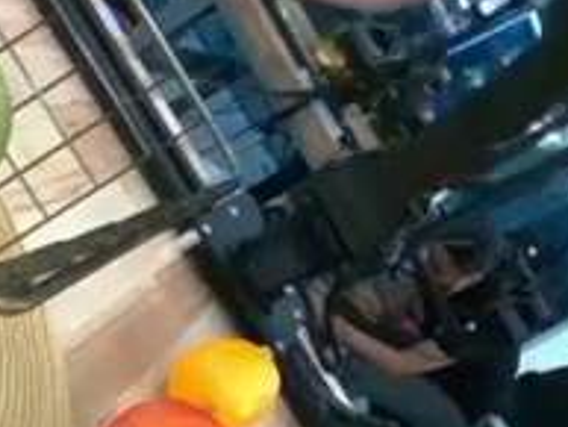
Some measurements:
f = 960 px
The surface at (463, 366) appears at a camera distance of ninety inches.
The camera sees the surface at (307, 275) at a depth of twenty-nine inches.
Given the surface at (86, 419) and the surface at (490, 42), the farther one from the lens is the surface at (490, 42).
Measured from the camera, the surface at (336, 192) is twenty-nine inches away.
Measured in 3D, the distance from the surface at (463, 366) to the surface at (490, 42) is forty-eight inches.
